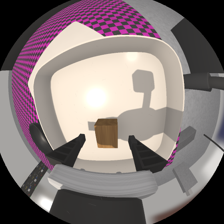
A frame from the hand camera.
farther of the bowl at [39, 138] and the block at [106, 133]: bowl
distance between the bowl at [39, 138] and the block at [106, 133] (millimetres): 303
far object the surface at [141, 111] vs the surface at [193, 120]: surface at [193, 120]
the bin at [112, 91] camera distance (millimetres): 149
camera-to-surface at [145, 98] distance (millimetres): 149
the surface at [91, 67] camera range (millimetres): 135
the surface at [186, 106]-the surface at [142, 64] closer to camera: surface at [142, 64]
